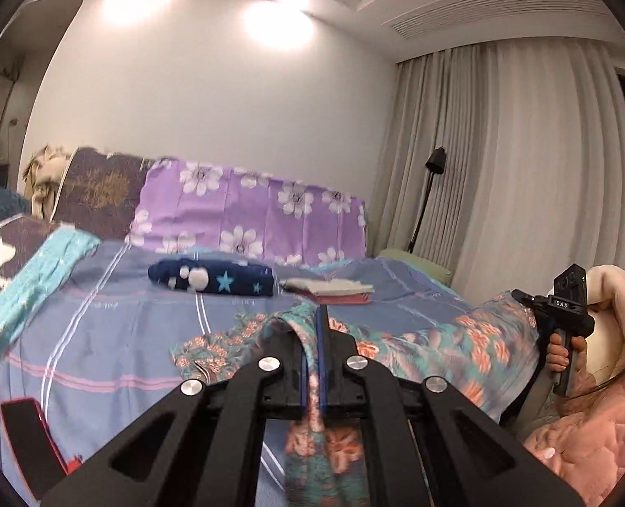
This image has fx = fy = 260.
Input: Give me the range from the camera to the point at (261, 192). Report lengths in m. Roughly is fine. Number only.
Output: 1.4
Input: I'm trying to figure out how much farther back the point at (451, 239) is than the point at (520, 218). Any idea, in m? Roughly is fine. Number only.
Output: 0.4
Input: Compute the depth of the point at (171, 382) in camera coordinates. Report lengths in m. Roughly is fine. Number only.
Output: 0.3
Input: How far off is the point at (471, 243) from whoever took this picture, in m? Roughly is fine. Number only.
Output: 1.3
